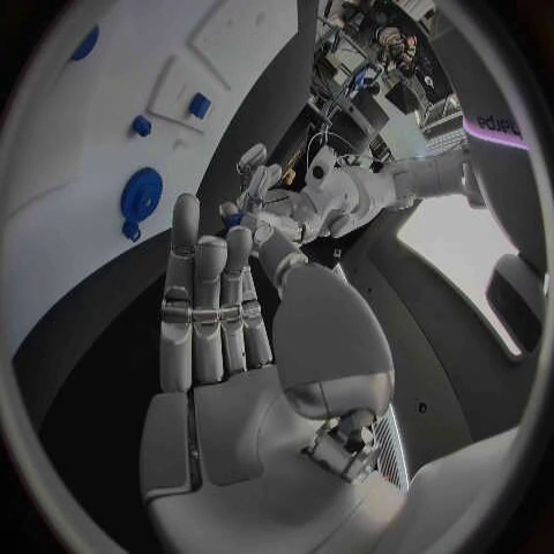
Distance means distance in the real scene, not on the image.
direct distance the spot at (389,289)–the spot at (410,262) ... 0.40 meters
farther item, the spot at (410,262) vs the spot at (155,146) ... The spot at (410,262)
the spot at (404,286) distance from the spot at (384,221) ... 1.19 meters
range the spot at (354,130) to the spot at (247,120) ... 1.08 meters
